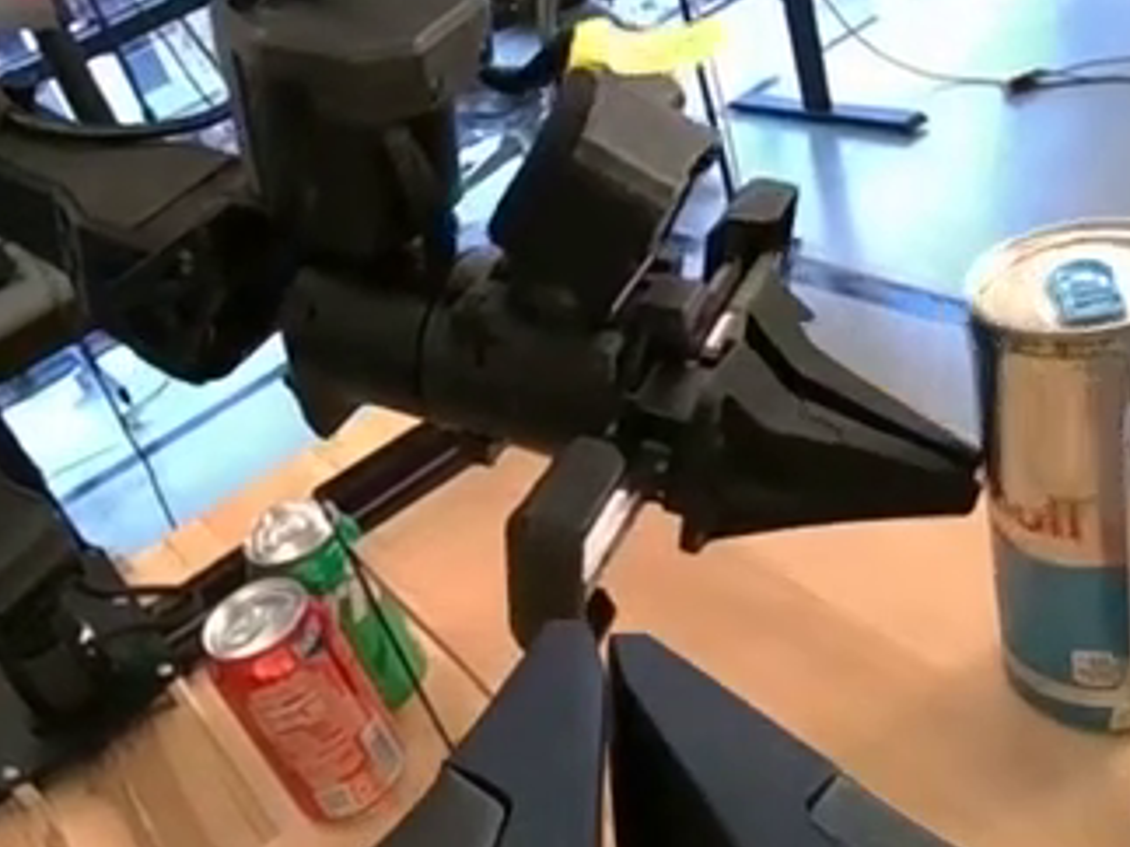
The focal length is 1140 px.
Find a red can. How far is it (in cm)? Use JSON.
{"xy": [292, 684], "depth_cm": 53.3}
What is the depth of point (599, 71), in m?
0.284
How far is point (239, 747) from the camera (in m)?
0.665
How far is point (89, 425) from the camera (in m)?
3.193
